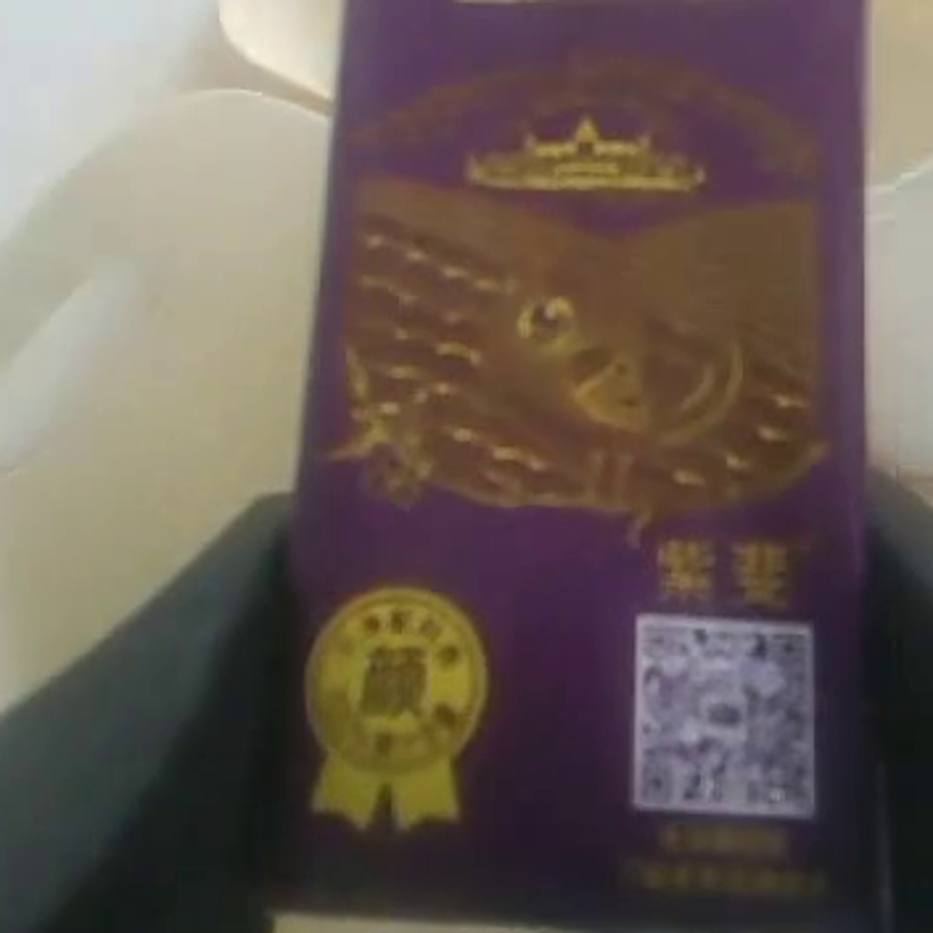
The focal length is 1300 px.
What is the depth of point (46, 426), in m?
0.382
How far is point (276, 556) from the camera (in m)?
0.105
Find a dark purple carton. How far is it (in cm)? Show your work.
Pixel: (577, 508)
Edges: (308, 403), (863, 426)
Size in the image = sqrt((863 - 308)**2 + (426 - 403)**2) = 555 px
Physical size ~ 4.5 cm
Distance = focal length * physical size / size in the image = 1300 * 4.5 / 555 = 10.5 cm
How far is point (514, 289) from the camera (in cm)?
10.7
